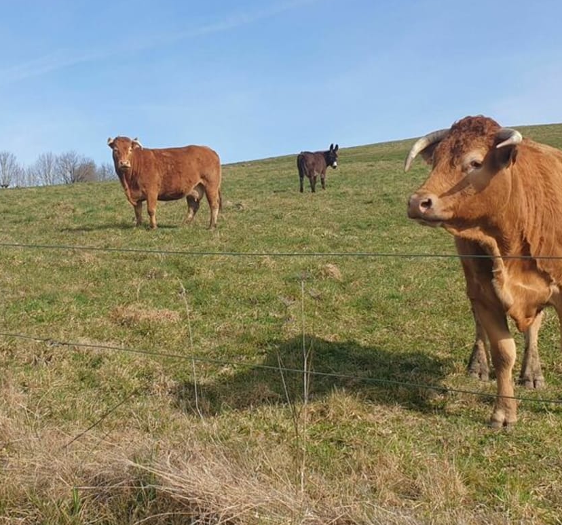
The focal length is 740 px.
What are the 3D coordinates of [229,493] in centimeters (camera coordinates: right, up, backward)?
(-27, -116, -375)

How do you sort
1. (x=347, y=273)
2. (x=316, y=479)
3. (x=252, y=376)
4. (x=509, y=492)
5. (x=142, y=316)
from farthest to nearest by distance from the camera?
(x=347, y=273), (x=142, y=316), (x=252, y=376), (x=509, y=492), (x=316, y=479)

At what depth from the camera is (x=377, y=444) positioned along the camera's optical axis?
590 centimetres

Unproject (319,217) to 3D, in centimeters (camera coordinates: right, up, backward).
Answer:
(99, 123, -2044)

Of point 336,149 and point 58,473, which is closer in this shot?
point 58,473

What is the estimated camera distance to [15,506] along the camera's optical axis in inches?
156

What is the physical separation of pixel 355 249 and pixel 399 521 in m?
12.5

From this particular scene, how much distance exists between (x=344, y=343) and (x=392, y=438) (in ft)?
9.74

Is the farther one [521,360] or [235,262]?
[235,262]

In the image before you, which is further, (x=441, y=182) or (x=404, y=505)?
(x=441, y=182)

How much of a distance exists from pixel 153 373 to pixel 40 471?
3440 millimetres

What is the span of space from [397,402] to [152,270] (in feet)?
21.3

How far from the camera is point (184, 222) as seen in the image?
19109 mm

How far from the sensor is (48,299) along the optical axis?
10829 millimetres

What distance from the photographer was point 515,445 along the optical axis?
19.9 ft

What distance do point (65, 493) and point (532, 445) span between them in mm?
3736

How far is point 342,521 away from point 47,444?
198cm

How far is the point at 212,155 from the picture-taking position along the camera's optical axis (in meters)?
19.2

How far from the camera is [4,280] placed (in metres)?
12.0

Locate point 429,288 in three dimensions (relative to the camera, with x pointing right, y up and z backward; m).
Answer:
(2.26, -0.40, -11.88)

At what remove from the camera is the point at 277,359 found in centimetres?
831

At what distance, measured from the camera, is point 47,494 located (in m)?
3.99

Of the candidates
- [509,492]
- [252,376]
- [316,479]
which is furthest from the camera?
[252,376]
